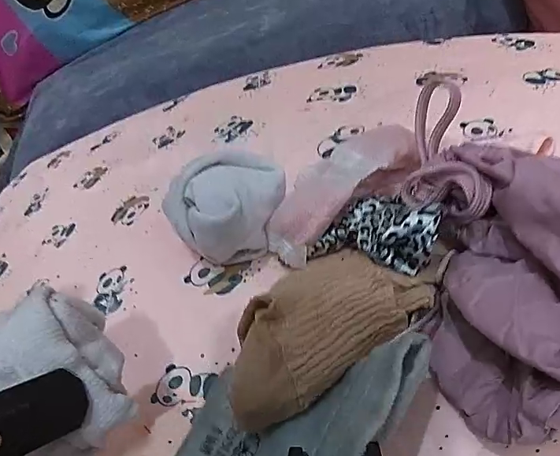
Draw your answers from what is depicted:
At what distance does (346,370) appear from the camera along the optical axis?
0.154 metres

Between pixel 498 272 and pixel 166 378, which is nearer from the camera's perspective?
pixel 498 272

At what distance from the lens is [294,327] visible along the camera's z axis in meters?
0.158

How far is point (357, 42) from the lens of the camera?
1.893ft

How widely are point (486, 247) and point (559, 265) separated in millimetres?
35

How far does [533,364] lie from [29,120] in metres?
0.770

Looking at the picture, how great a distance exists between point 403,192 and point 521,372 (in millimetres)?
83

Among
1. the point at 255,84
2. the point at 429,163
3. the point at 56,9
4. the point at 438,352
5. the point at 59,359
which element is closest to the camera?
the point at 59,359

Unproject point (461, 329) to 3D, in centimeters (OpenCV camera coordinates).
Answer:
(6.2, 3.4, 15.8)

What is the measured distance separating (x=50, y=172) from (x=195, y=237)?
1.063 feet

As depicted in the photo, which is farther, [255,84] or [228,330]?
[255,84]

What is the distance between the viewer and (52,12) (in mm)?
743

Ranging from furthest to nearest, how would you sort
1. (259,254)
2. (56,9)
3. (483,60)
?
(56,9)
(483,60)
(259,254)

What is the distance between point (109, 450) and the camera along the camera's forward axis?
0.191 m

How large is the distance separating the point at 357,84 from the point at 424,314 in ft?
0.716

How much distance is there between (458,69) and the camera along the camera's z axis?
320 millimetres

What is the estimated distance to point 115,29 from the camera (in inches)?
32.52

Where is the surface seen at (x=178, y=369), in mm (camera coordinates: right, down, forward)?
(-46, 61, 209)

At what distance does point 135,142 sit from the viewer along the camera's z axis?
1.369ft

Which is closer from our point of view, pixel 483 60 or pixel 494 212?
pixel 494 212

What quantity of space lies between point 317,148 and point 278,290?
145 millimetres

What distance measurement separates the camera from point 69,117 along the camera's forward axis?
561 millimetres

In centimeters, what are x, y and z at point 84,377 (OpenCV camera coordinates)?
(-6.0, 4.2, 13.4)
